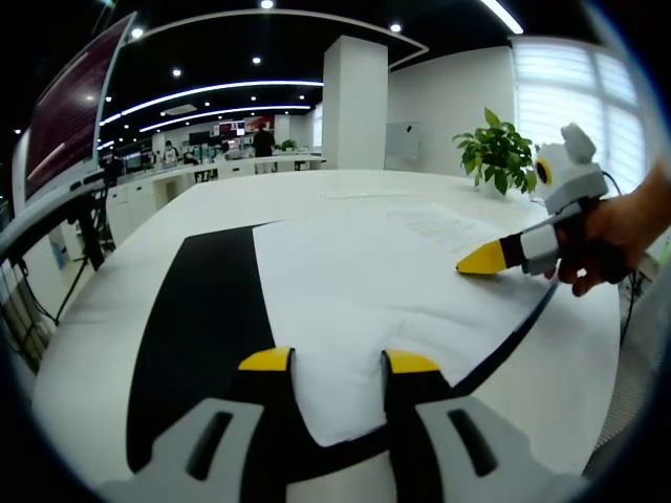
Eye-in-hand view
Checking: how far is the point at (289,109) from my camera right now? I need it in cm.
Roughly 569.7 cm.

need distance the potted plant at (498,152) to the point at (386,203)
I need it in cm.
Roughly 60.5 cm.

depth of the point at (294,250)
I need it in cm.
Roughly 23.9 cm.

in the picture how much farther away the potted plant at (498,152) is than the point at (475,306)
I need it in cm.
Roughly 46.8 cm.

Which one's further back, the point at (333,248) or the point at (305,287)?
The point at (333,248).

